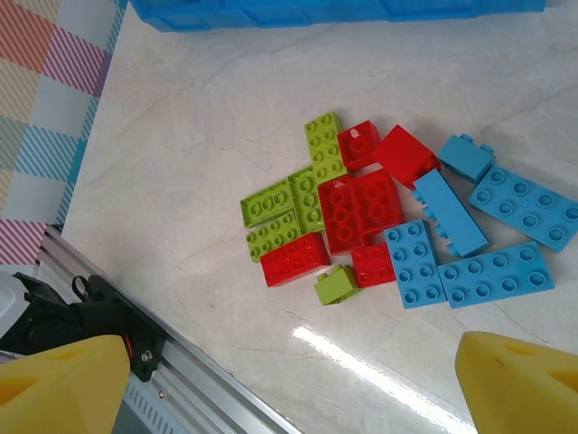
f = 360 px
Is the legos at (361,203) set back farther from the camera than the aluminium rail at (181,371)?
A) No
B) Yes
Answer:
A) No
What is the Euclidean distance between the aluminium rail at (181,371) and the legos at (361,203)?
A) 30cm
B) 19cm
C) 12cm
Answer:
A) 30cm
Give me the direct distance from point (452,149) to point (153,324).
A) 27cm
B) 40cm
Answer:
B) 40cm
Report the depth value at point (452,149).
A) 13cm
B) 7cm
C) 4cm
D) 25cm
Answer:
D) 25cm
